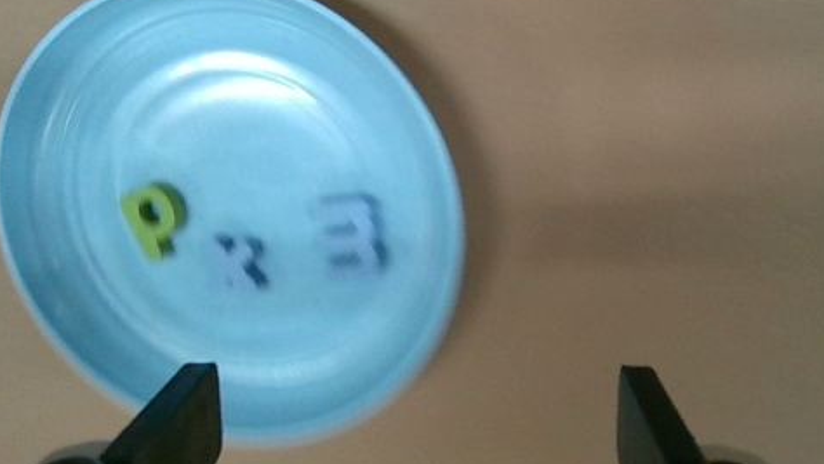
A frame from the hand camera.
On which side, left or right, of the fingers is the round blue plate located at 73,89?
left

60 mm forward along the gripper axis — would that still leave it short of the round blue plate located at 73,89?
yes

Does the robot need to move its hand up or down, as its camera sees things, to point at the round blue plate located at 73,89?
up

